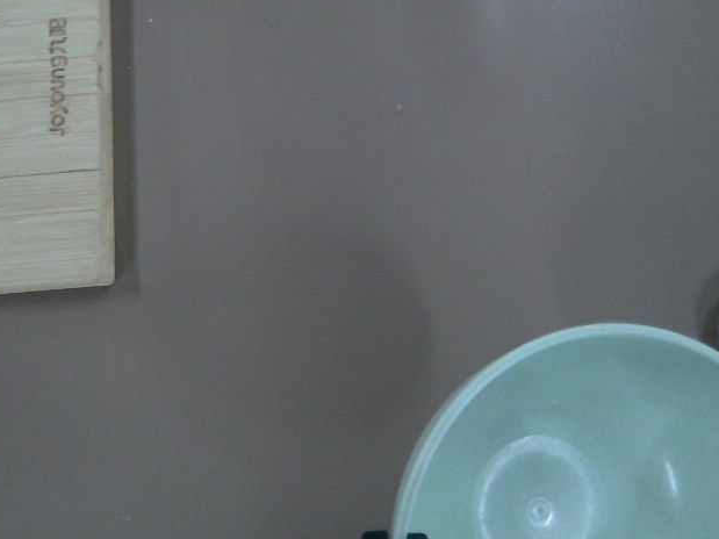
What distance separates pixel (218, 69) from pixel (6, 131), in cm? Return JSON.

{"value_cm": 12.4}

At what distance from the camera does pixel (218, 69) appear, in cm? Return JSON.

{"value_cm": 32.4}

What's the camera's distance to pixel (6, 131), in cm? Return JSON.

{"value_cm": 30.2}

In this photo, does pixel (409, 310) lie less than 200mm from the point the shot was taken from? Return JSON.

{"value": false}

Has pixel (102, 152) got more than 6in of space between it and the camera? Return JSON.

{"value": true}

